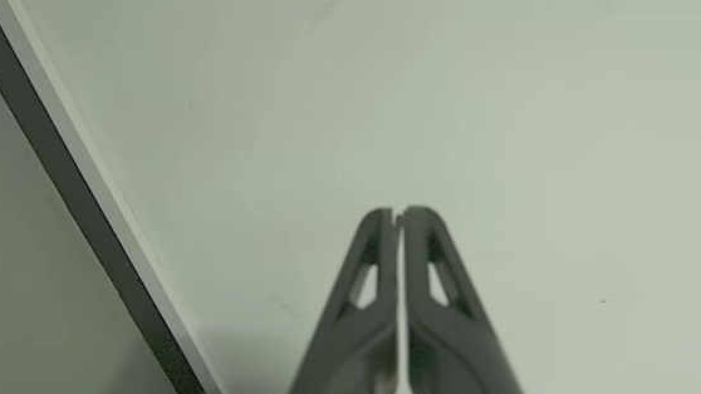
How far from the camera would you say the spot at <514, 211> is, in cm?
65 cm.
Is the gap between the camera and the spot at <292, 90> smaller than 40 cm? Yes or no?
No.
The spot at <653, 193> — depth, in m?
0.62 m.
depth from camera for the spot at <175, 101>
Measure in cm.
63 cm.
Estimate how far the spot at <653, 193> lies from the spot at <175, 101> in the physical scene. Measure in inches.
20 in.
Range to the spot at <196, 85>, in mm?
617 mm.
